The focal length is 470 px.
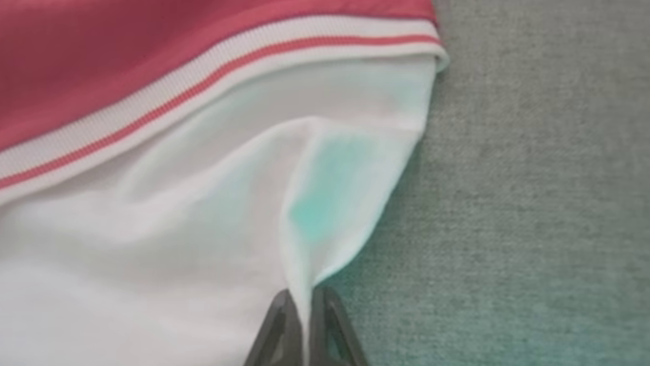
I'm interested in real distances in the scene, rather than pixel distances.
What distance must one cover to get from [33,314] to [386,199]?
0.085 meters

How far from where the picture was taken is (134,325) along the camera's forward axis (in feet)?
0.319

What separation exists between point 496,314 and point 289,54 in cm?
8.0

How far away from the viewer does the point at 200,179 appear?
0.372 ft

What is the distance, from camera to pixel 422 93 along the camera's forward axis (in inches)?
4.99

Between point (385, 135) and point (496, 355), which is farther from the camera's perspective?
point (385, 135)

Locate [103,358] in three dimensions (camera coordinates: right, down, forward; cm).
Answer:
(-4.7, 3.7, 9.2)

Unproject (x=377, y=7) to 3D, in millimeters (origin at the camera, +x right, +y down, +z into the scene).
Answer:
(14, -46, 136)

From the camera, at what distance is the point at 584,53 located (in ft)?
0.443

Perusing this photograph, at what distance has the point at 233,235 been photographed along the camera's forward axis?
106mm

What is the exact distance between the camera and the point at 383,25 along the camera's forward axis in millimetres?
133

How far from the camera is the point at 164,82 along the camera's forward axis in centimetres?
12.8

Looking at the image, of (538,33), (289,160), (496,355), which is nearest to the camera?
(496,355)

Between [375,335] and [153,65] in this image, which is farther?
[153,65]

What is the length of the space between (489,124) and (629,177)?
3.3 centimetres

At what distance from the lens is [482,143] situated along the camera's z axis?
0.119m

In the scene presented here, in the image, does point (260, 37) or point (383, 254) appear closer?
point (383, 254)

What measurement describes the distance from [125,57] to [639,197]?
0.130 meters

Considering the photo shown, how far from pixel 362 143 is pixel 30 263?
0.085 meters

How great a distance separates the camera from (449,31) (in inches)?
5.74

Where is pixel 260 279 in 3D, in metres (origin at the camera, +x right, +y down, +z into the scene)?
(-0.014, 0.021, 0.102)

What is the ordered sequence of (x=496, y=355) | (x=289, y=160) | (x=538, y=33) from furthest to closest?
(x=538, y=33) → (x=289, y=160) → (x=496, y=355)
